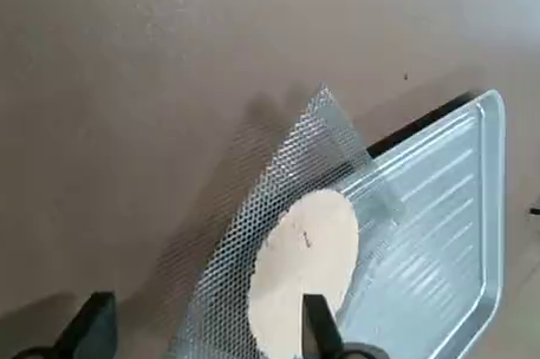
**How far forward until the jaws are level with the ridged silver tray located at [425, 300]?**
around 16.3 centimetres

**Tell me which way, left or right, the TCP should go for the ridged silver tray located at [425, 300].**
right

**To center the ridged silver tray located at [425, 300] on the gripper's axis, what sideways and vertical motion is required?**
right: 14.1 centimetres, down: 6.8 centimetres

